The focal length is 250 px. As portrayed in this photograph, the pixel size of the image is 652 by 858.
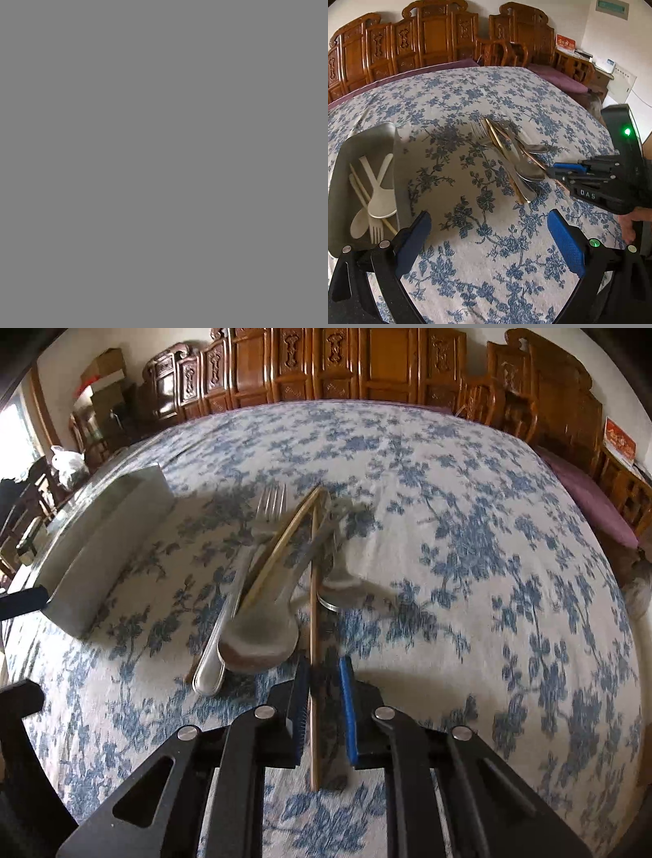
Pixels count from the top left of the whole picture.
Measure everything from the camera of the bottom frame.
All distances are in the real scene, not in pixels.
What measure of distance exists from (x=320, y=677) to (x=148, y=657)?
0.121 metres

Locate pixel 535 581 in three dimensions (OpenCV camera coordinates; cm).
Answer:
(17.0, -1.8, 14.9)

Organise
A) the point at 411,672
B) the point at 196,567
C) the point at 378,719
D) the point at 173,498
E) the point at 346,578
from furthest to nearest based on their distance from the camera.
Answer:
the point at 173,498 > the point at 196,567 > the point at 346,578 > the point at 411,672 > the point at 378,719

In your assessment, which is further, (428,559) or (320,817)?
(428,559)

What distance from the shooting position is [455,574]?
158 mm

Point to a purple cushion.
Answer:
(586, 488)

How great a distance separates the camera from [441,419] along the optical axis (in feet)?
1.224

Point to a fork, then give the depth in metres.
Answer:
[240, 581], 0.166 metres

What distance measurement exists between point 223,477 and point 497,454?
16.48 inches

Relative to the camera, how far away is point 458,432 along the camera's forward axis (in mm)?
324

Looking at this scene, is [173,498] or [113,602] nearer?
[113,602]

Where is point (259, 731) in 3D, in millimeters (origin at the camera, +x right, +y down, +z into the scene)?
(-20, 40, 69)

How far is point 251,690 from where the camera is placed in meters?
0.127

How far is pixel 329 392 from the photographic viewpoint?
0.872m

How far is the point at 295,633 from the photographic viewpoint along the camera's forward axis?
0.449ft

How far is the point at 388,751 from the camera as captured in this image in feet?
0.213

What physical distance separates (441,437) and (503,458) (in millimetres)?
107

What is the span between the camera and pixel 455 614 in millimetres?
141

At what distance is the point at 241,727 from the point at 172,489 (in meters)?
0.338
